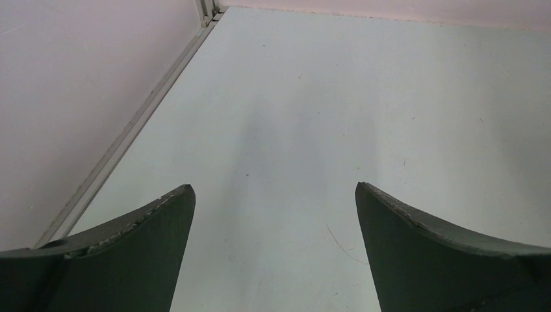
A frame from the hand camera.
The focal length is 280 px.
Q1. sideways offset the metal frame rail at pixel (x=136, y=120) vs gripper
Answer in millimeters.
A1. Left 186 millimeters.

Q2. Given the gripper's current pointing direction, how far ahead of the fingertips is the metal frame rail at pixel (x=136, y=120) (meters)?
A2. 0.195 meters.

